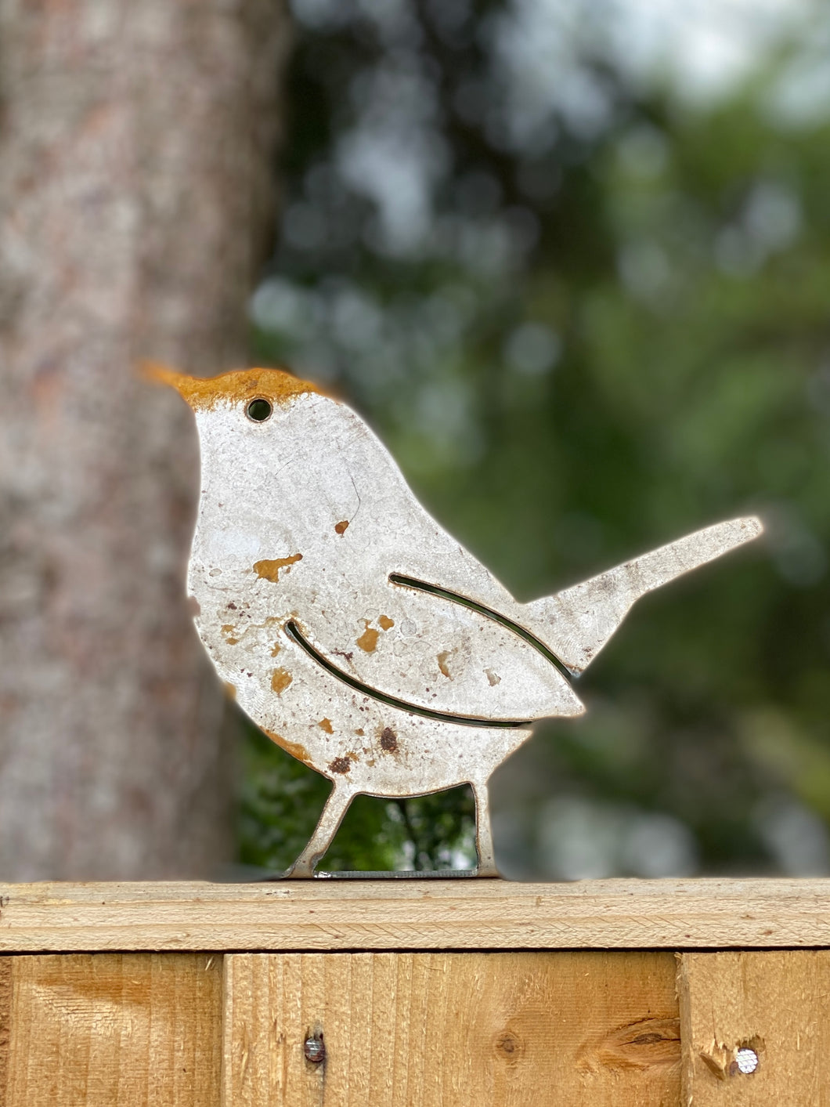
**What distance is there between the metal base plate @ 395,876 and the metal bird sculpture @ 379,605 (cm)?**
8.2cm

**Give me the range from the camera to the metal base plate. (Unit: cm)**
51.0cm

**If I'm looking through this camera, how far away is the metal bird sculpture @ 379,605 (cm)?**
51.6cm

